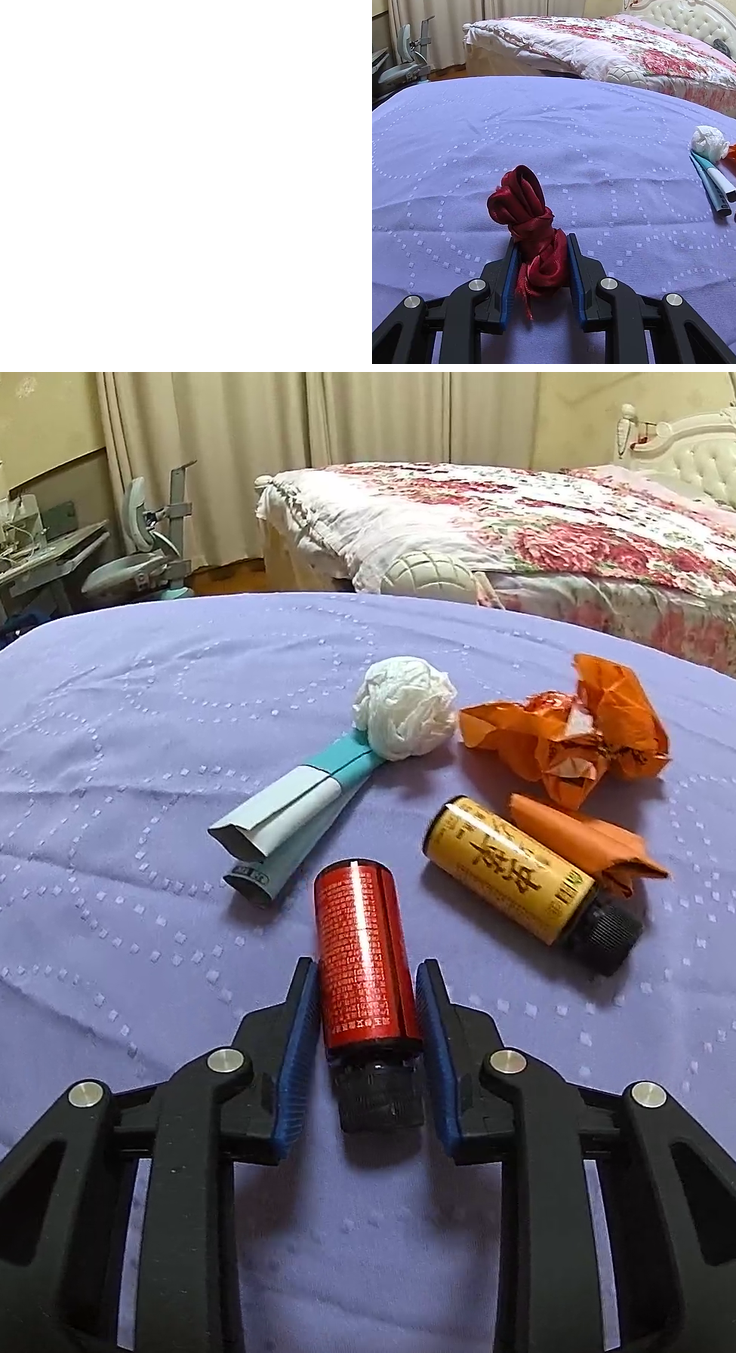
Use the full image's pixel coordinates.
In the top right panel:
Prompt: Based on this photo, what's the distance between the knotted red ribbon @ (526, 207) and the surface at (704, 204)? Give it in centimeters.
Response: 16.3 centimetres.

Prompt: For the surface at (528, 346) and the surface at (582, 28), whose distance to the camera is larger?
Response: The surface at (582, 28).

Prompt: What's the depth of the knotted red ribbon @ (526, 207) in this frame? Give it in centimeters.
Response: 10.4 centimetres.

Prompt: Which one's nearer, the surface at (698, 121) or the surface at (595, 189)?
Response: The surface at (595, 189).

